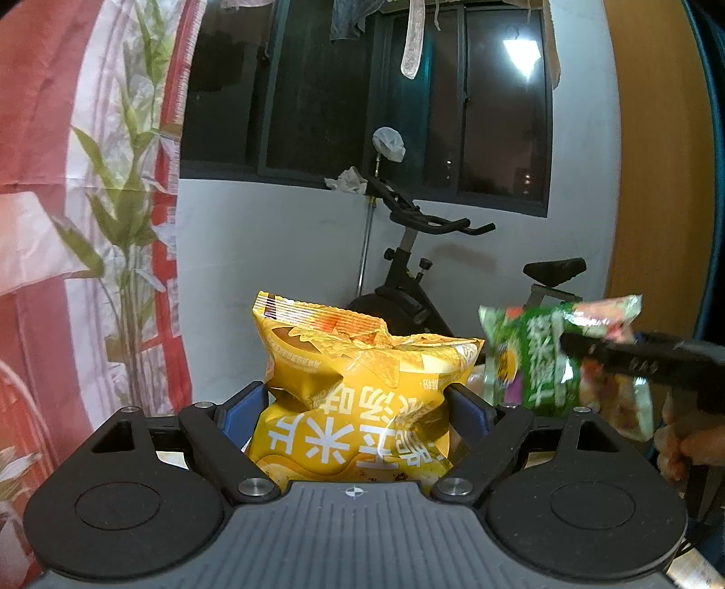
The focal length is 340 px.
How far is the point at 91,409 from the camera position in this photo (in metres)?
0.428

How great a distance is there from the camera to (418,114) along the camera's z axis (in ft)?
5.590

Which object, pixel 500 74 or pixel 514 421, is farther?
pixel 500 74

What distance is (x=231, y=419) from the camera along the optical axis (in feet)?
0.332

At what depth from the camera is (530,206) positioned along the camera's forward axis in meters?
1.314

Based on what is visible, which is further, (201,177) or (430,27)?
(430,27)

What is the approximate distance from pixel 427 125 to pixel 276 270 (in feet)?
3.870

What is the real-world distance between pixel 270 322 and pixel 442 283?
153.3 centimetres

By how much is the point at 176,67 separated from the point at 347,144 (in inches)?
50.13

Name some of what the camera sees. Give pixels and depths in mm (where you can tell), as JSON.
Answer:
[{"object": "black exercise bike", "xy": [408, 292], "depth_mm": 1416}, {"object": "dark window", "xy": [362, 99]}, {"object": "orange panel", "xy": [653, 181]}, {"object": "puffy yellow snack bag", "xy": [357, 389], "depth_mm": 117}]

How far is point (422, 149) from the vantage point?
5.680 ft

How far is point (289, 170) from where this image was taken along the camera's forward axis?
4.739 feet

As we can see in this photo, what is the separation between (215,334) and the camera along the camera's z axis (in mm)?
1187

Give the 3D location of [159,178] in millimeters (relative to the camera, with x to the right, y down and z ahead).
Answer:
(-419, -274, 598)

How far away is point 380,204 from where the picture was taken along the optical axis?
5.786ft

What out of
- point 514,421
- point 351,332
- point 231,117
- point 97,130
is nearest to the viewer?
point 514,421

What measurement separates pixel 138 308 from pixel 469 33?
79.26 inches

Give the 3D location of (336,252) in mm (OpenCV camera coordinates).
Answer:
(-92, -262, 1639)
